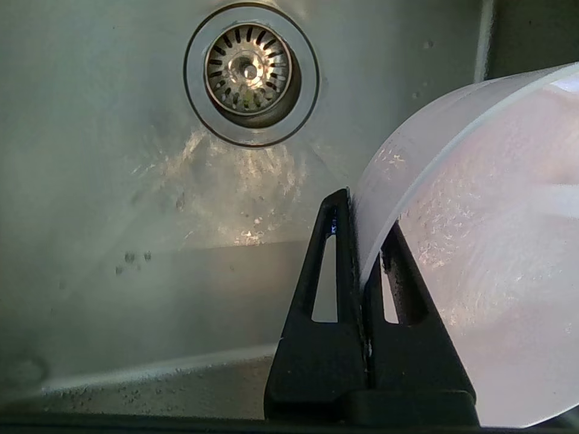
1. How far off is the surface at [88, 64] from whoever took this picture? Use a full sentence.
By my estimate, the surface at [88, 64] is 301 millimetres from the camera.
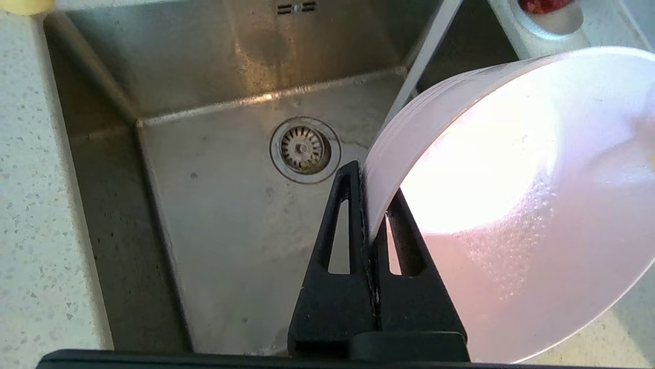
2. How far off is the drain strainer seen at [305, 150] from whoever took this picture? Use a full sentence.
By my estimate, the drain strainer seen at [305, 150] is 540 millimetres from the camera.
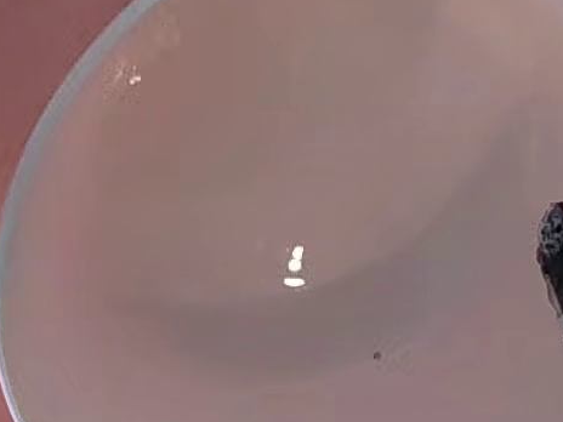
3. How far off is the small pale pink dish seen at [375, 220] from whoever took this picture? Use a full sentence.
By my estimate, the small pale pink dish seen at [375, 220] is 167 millimetres from the camera.
